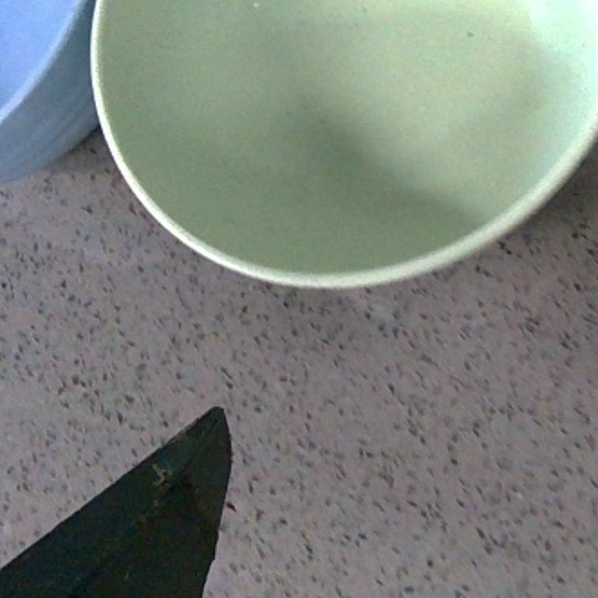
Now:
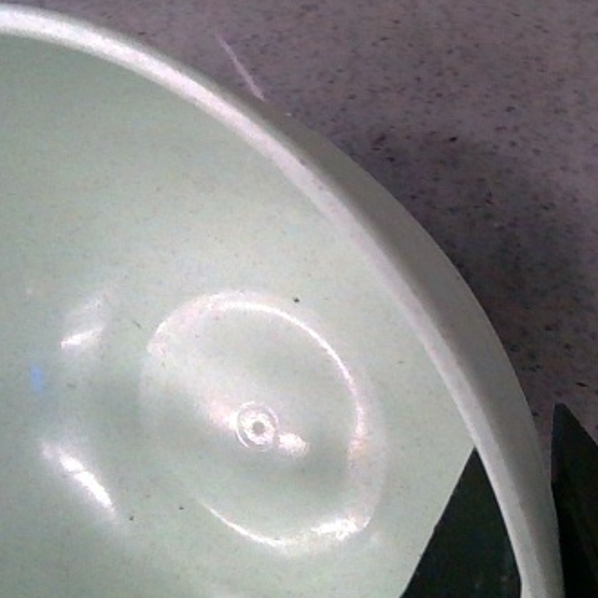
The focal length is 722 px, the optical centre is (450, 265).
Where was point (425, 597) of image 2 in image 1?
on the gripper
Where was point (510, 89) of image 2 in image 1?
out of view
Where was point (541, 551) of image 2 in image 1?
on the gripper
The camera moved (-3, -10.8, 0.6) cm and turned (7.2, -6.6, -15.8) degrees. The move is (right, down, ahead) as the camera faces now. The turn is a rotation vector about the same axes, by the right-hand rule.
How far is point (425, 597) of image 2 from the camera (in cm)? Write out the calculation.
Same point in image 1: it moves with the camera, so can't triangulate
Depth ≈ 6.5 cm
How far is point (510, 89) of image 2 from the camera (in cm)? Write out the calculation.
Same point in image 1: out of view, so can't triangulate
Depth ≈ 29.0 cm
